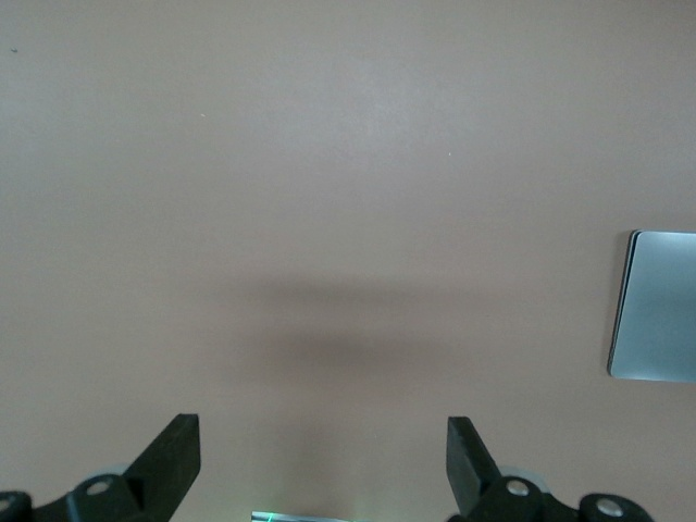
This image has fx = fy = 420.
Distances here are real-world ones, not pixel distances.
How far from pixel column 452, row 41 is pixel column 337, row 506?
68.5 centimeters
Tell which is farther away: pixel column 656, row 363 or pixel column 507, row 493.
Pixel column 656, row 363, by depth.
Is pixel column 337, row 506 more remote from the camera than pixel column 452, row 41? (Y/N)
Y
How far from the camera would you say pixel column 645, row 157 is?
Roughly 54.0 centimeters from the viewpoint.
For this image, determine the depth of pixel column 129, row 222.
That's 58.7 centimeters.
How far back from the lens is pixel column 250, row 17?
Roughly 53.1 centimeters from the viewpoint.
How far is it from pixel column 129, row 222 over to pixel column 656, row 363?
They're about 76.2 centimeters apart.
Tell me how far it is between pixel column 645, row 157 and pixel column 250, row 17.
53.7 centimeters
